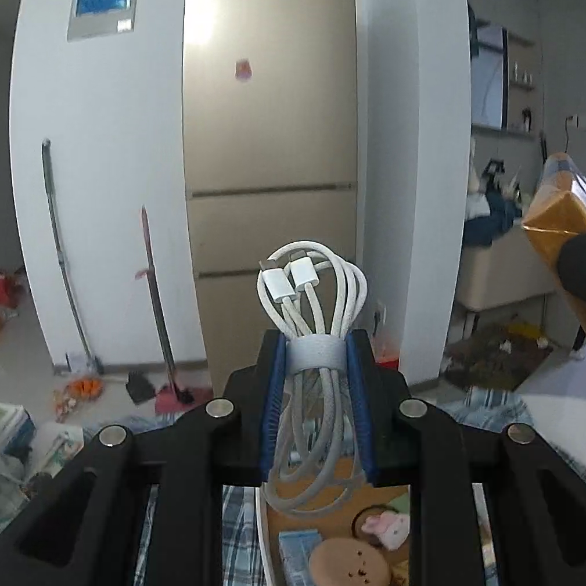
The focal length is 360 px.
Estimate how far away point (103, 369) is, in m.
1.552
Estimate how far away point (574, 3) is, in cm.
131.4
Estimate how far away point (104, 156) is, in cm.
130.1
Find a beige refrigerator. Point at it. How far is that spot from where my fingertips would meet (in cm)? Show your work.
Where the fingertips would meet: at (315, 340), depth ≈ 13.1 cm
Beige refrigerator: at (268, 22), depth ≈ 87.5 cm
Forward = object depth - fingertip depth = 87.5 - 13.1 = 74.4 cm
Right of the fingertips ≈ -13.7 cm
Down from the fingertips ≈ -68.5 cm
Total distance = sqrt(forward^2 + right^2 + down^2) = sqrt(74.4^2 + (-13.7)^2 + (-68.5)^2) = 102.1 cm
